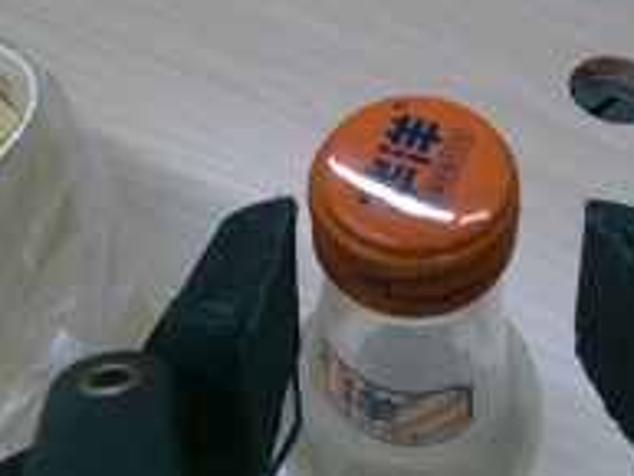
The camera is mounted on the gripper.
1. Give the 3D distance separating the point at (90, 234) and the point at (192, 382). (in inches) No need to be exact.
6 inches
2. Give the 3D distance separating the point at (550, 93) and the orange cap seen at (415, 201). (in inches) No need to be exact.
12 inches
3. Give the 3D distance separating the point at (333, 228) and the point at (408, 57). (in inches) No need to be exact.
13 inches
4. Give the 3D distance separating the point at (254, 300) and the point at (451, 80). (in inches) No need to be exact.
13 inches
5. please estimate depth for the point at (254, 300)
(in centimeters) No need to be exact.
8 centimeters
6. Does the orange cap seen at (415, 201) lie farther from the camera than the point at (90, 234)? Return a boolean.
false
